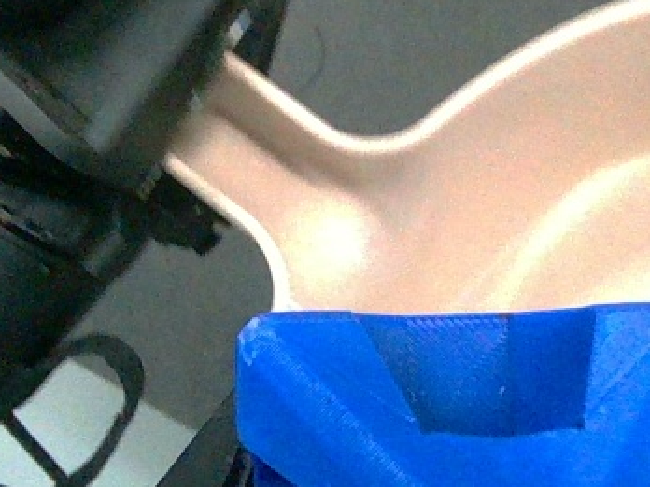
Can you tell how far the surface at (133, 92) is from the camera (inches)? 6.2
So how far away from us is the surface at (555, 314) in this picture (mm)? 79
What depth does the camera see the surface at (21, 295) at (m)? 0.177
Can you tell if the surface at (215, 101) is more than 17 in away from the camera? No.
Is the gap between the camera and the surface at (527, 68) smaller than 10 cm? No.
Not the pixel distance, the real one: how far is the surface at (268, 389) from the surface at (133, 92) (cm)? 10.4
